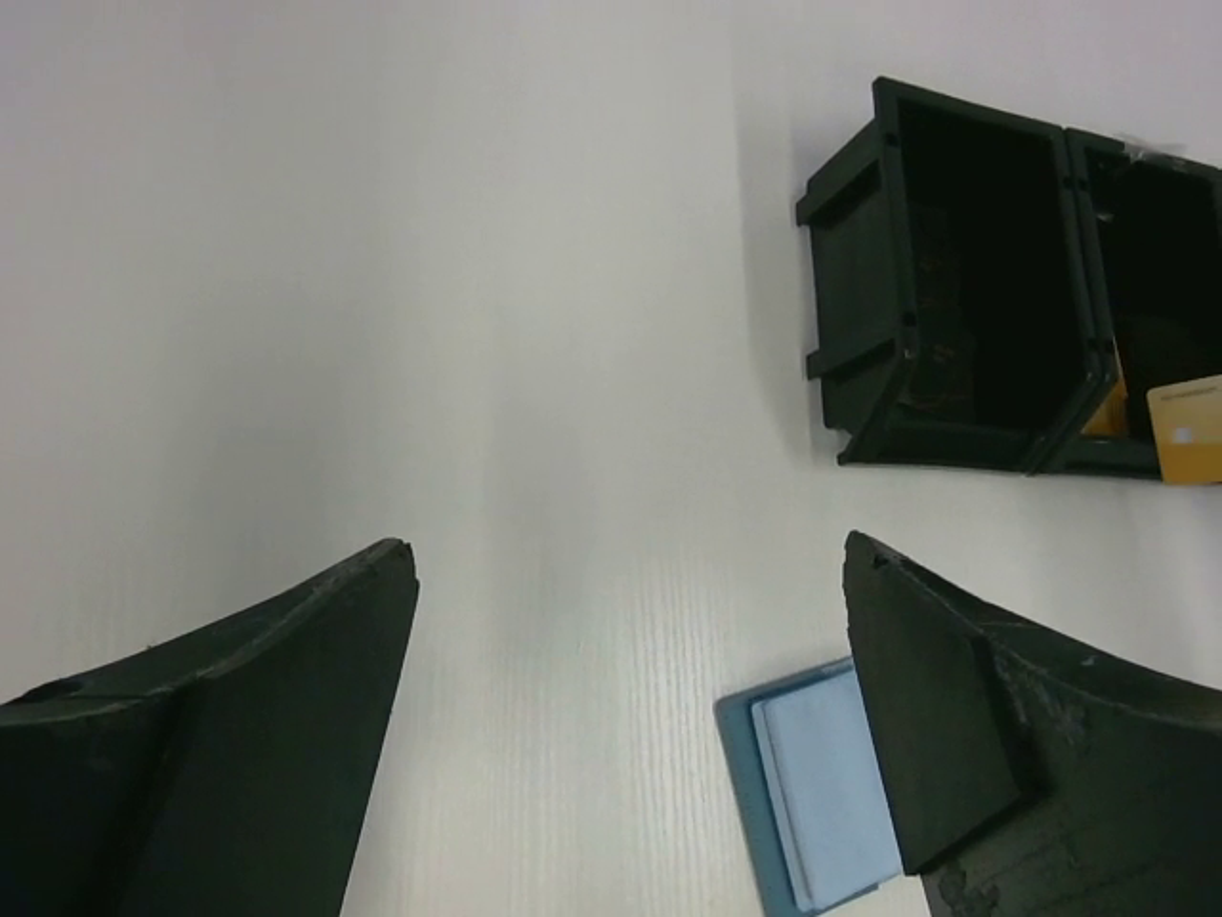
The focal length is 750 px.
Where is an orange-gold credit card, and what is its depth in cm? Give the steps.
Location: (1186, 411)
Endpoints: (1184, 383), (1184, 484)
Apparent span = 484 - 383 = 101 px
Actual span ~ 5.4 cm
Distance from the camera = focal length * actual span / apparent span = 750 * 5.4 / 101 = 40.1 cm
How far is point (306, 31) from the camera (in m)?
0.341
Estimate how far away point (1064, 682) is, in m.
0.076
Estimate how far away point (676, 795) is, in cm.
32.9
